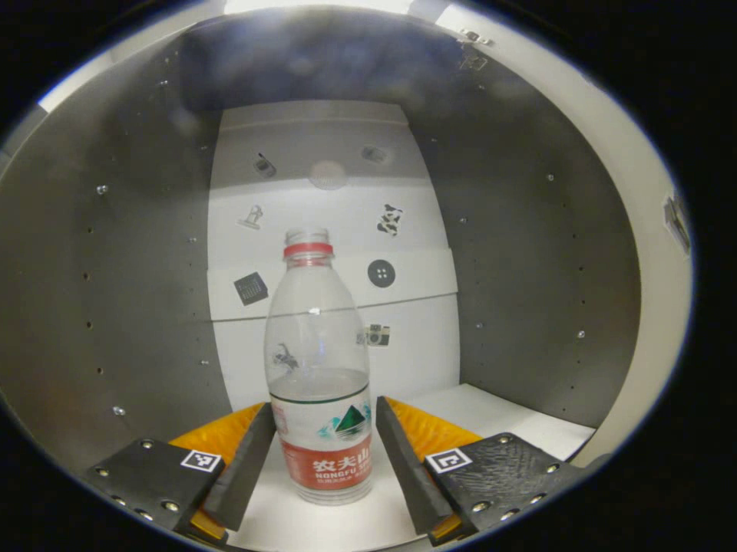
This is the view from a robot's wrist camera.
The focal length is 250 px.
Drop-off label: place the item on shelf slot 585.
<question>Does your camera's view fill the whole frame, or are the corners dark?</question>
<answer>The corners are dark</answer>
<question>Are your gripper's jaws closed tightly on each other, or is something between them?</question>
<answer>They are open, with a plastic bottle standing between them.</answer>
<question>Is the distance from the camera to pixel (242, 386) greater than the distance to the white back panel @ (335, 207)?</question>
<answer>Nope</answer>
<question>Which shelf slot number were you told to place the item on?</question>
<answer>Slot 585</answer>
<question>Could you check which is nearer to the camera, pixel (290, 179) or pixel (490, 215)?</question>
<answer>Pixel (490, 215)</answer>
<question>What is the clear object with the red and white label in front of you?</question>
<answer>A plastic bottle</answer>
